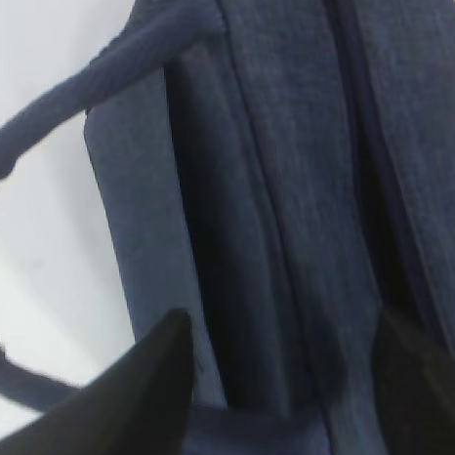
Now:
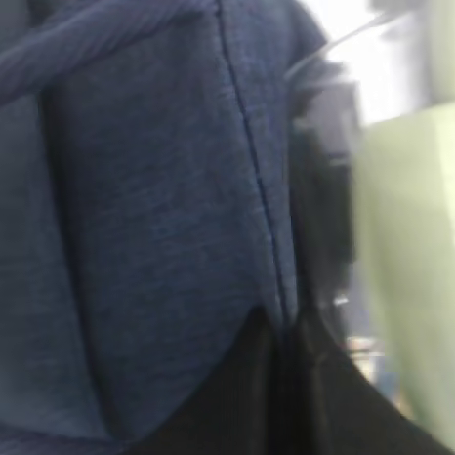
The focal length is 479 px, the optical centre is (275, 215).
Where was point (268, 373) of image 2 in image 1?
on the gripper
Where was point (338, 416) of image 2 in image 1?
on the gripper
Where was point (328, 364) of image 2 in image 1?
on the gripper
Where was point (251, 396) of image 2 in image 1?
on the gripper
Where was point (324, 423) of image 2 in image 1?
on the gripper
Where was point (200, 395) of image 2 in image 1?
on the gripper
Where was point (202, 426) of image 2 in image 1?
on the gripper
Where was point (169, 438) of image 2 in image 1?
on the gripper
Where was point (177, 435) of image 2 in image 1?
on the gripper
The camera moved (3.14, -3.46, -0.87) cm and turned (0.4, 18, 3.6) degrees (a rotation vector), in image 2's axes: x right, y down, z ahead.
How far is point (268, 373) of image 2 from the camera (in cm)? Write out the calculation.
In image 1: it moves with the camera, so can't triangulate
Estimated depth ≈ 8.8 cm
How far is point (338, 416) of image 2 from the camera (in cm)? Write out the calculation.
In image 1: it moves with the camera, so can't triangulate
Estimated depth ≈ 7.3 cm
